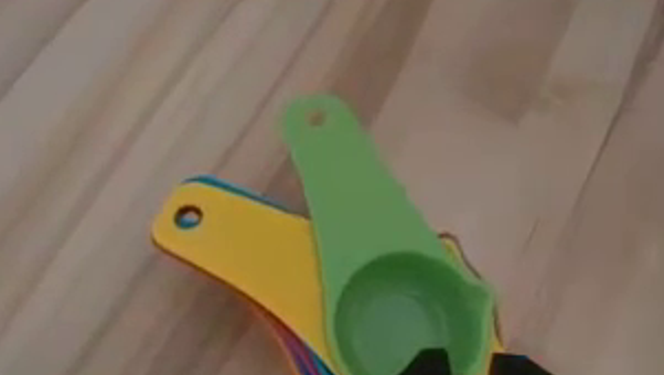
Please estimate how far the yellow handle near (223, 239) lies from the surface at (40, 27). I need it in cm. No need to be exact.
Around 15 cm
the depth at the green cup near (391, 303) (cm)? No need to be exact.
Around 27 cm
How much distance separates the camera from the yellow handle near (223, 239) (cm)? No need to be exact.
Around 27 cm
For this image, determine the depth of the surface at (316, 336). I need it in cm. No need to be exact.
Around 25 cm
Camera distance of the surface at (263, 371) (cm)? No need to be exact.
Around 31 cm
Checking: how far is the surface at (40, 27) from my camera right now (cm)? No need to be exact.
Around 35 cm
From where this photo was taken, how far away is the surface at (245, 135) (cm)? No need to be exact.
Around 35 cm
